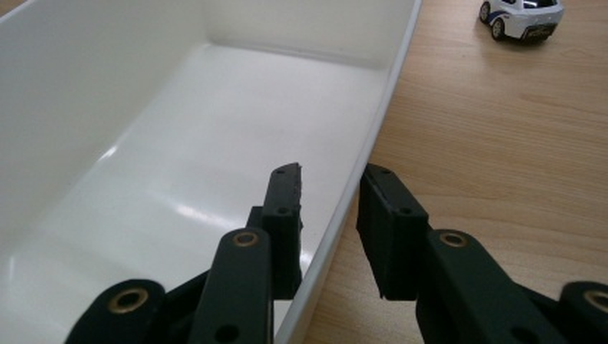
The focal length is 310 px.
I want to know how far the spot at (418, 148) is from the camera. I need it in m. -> It's about 0.205 meters away.
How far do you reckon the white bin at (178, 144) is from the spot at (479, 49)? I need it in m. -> It's about 0.251 meters.
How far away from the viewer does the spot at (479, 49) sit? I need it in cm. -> Roughly 25.3 centimeters.
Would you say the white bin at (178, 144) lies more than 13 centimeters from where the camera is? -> yep
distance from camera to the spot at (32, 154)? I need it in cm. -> Somewhere near 19.1 centimeters.
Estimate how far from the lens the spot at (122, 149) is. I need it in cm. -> 23.3 centimeters or so.
